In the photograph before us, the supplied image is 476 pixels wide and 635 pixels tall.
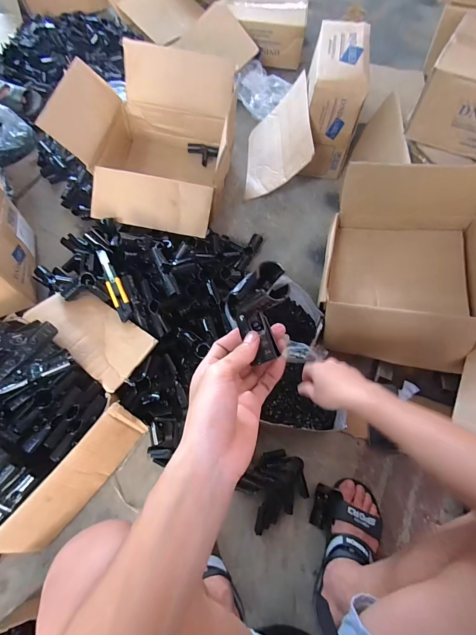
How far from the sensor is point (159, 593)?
0.22 metres

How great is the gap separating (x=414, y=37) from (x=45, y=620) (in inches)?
91.22

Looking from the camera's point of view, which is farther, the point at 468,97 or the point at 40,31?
the point at 40,31

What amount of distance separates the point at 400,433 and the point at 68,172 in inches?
42.35

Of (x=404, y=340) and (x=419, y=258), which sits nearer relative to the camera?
(x=404, y=340)

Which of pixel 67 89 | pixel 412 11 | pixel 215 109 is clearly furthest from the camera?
pixel 412 11

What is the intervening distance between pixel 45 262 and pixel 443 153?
104.0cm

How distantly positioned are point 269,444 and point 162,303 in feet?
1.35

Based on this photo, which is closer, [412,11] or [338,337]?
[338,337]

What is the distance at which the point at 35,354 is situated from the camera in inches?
23.57

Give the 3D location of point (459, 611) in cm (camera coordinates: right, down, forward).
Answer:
(23.7, 31.5, 33.4)

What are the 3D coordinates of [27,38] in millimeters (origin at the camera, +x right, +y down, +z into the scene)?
(-774, -1028, 1147)

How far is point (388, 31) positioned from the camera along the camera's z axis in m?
1.58

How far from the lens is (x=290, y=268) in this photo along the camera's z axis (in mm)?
893

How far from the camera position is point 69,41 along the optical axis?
3.823 feet

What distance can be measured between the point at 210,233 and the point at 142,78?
0.50 m

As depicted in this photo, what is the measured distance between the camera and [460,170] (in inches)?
27.30

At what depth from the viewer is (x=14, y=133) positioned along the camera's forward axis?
38.30 inches

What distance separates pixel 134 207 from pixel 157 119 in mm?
349

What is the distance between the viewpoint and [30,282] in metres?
0.76

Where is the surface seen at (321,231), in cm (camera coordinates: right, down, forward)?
(26.3, -27.1, 97.8)

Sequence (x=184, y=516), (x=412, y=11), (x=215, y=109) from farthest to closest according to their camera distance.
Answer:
(x=412, y=11) > (x=215, y=109) > (x=184, y=516)

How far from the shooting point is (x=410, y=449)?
0.37 metres
